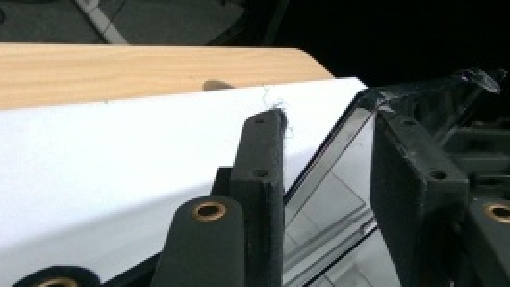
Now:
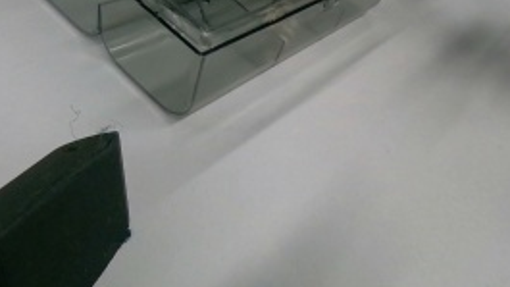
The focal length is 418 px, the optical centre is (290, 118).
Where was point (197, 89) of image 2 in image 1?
out of view
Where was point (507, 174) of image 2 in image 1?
out of view
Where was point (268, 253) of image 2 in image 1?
out of view
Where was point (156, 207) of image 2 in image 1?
out of view
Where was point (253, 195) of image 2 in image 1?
out of view
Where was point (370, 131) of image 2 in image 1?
out of view
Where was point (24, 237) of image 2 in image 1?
on the gripper
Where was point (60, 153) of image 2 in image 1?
on the gripper
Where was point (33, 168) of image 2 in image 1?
on the gripper
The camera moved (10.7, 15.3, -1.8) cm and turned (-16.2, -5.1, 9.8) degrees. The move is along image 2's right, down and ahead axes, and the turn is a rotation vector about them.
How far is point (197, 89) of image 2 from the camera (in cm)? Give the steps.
Match in image 1: out of view, so can't triangulate
Depth ≈ 17.2 cm
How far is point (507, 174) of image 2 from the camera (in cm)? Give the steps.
Match in image 1: out of view, so can't triangulate
Depth ≈ 24.1 cm
